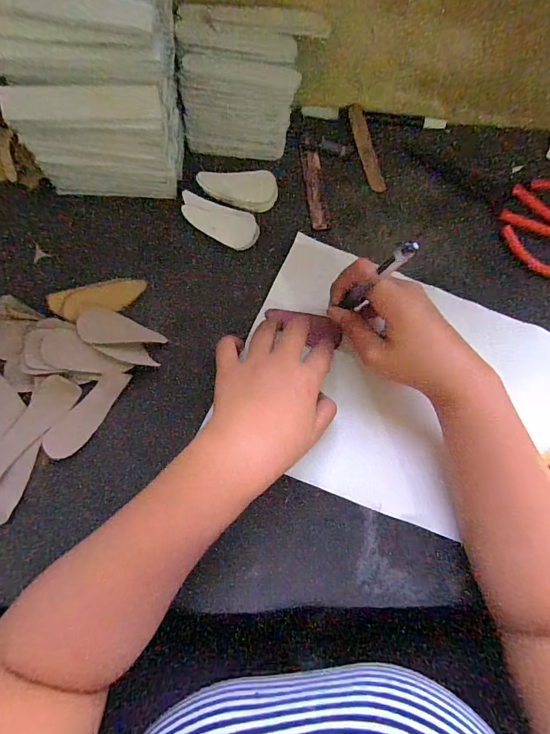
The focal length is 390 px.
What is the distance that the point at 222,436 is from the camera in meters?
0.254

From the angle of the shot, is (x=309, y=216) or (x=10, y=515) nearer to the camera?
(x=10, y=515)

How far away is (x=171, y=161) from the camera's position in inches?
12.41

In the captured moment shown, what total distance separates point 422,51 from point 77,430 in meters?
0.465

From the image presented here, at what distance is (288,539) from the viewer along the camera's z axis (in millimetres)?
331

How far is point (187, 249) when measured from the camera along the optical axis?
350 millimetres

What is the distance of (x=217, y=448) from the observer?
0.253 m

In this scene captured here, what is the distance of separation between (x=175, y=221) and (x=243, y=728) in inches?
14.73

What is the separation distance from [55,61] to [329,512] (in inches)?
15.42

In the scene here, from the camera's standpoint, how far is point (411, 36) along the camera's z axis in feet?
1.195

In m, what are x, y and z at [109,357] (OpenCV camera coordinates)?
(-0.136, -0.008, 0.319)

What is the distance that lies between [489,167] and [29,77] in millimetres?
401

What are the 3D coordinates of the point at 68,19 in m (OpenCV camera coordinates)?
(-0.132, -0.222, 0.247)

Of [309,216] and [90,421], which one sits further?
[309,216]

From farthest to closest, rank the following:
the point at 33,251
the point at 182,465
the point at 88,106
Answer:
the point at 33,251 → the point at 88,106 → the point at 182,465

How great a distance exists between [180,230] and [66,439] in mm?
203

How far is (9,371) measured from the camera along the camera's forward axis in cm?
31.4

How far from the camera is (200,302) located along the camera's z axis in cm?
34.8

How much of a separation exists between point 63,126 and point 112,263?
104 millimetres

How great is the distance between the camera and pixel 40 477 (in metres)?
0.306

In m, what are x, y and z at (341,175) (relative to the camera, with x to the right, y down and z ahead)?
(0.066, -0.189, 0.382)

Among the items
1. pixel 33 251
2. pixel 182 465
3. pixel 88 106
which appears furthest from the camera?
pixel 33 251

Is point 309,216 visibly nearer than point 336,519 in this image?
No
